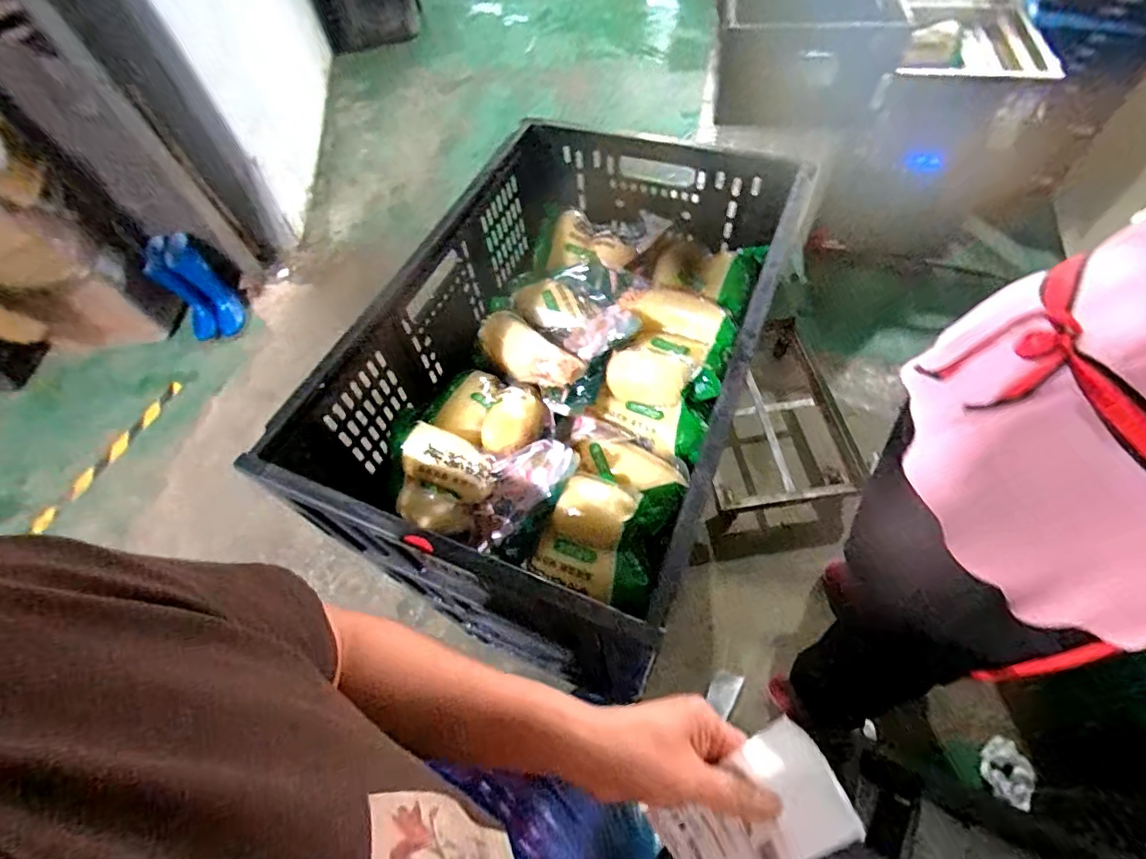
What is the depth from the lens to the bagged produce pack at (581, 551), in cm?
55.4
